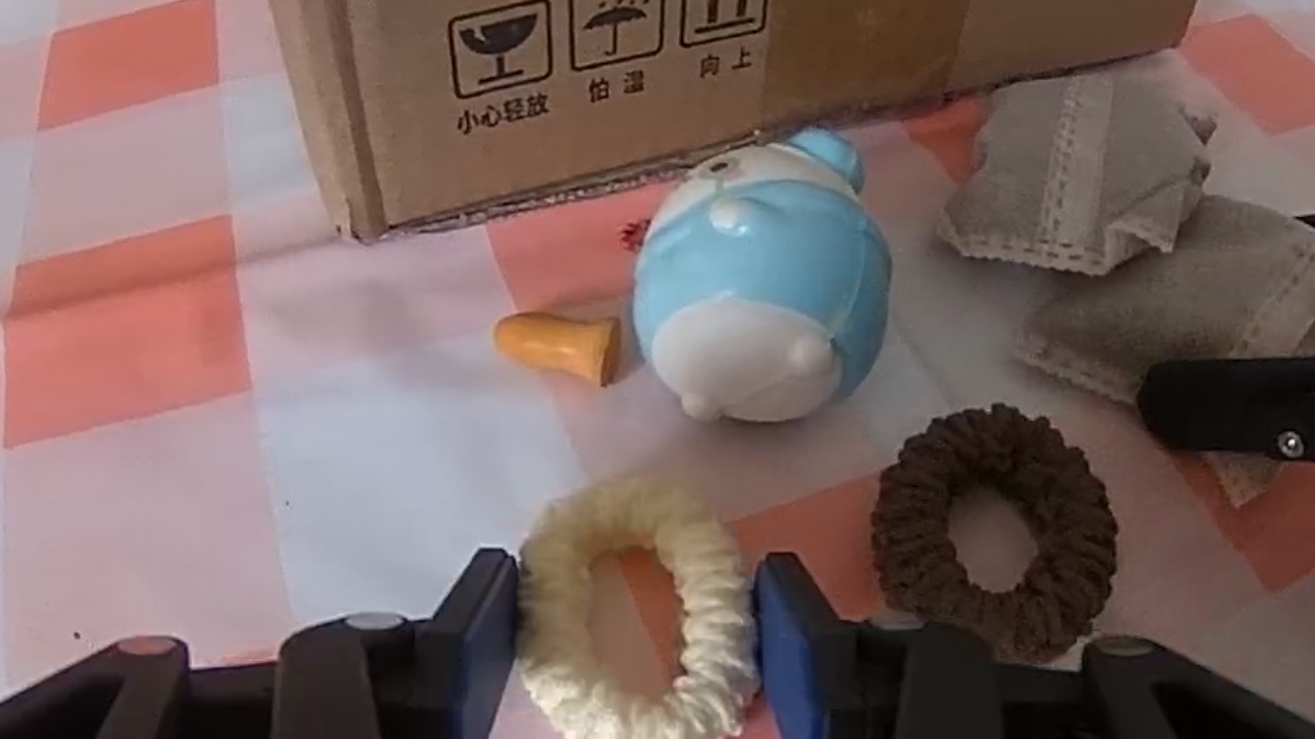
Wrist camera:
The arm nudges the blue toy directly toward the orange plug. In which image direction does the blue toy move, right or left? Left.
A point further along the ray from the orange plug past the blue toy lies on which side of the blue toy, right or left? Right.
